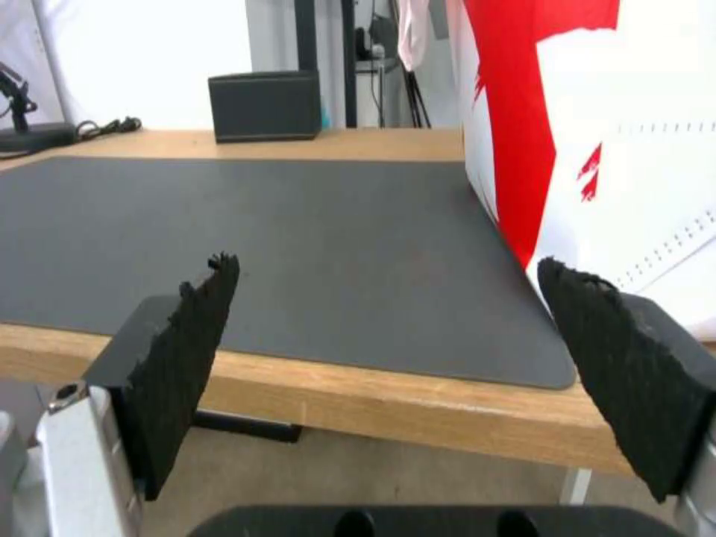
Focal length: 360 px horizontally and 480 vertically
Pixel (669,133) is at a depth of one hundred eighty-one millimetres.
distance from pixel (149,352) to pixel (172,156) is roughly six hundred sixty-four millimetres
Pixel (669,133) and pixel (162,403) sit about two hundred thirty-four millimetres from each other.
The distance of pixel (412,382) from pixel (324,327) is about sixty-seven millimetres.
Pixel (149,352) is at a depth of eighty-three millimetres.
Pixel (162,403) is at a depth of eighty-six millimetres.
